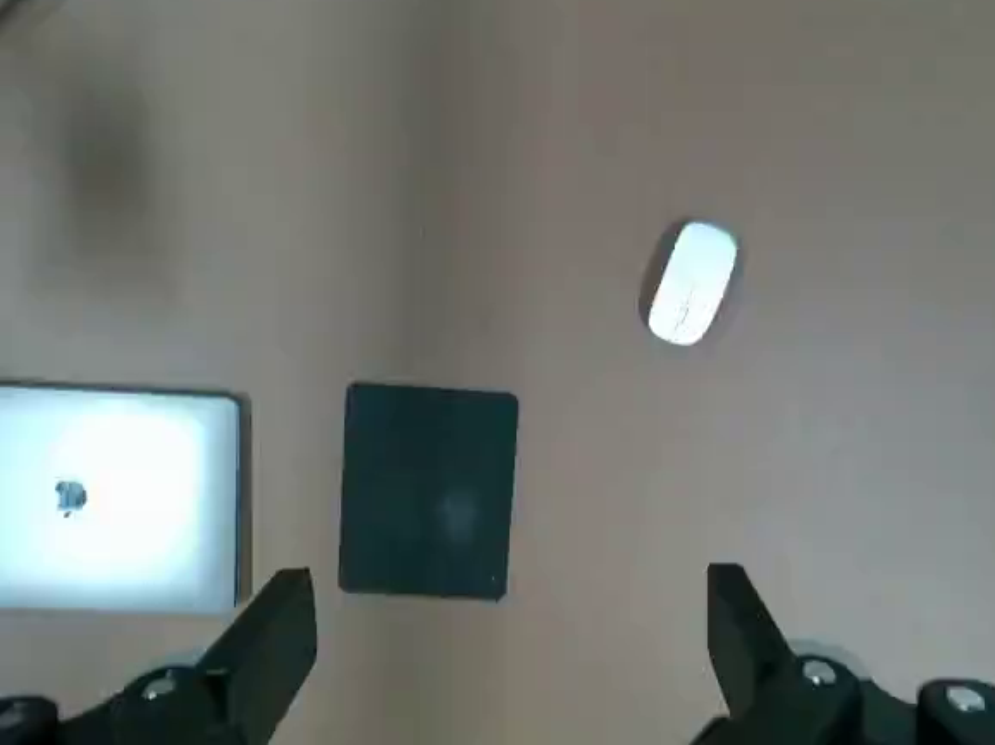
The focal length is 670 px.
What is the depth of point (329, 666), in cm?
65.5
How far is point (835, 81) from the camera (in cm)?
61.3
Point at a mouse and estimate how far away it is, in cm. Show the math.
Pixel: (692, 281)
Edge pixels: (669, 341), (715, 226)
Size in the image = √((715 − 669)² + (341 − 226)²) = 124 px
Actual size ≈ 11.4 cm
Distance = focal length × actual size ÷ size in the image = 670 × 11.4 ÷ 124 = 61.6 cm
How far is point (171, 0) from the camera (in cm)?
59.5
